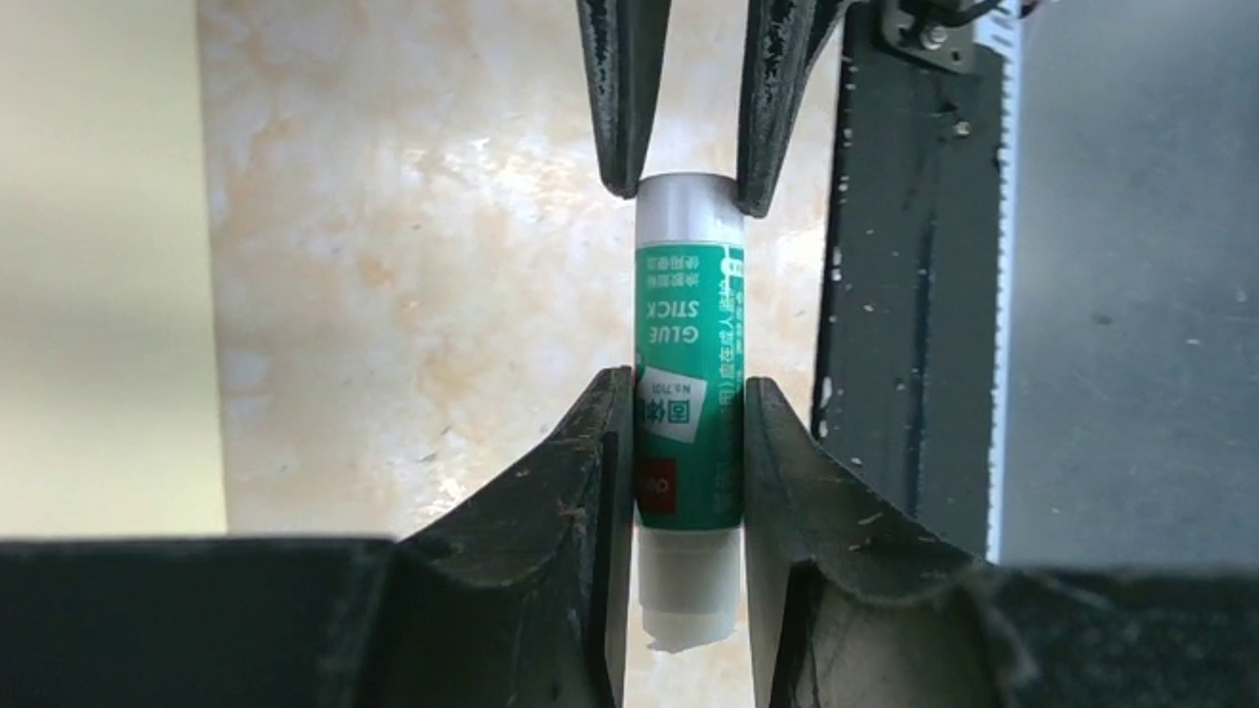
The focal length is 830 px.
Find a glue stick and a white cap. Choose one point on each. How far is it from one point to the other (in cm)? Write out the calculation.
Glue stick: pixel (687, 216), depth: about 13.7 cm
White cap: pixel (687, 558), depth: about 13.5 cm
Offset in the image plane: about 5.6 cm
Depth offset = 13.7 - 13.5 = 0.2 cm
Distance = sqrt(offset in the image plane^2 + depth offset^2) = sqrt(5.6^2 + 0.2^2) = 5.6 cm
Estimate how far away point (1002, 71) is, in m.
0.490
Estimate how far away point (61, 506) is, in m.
0.251
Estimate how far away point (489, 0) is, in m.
0.339
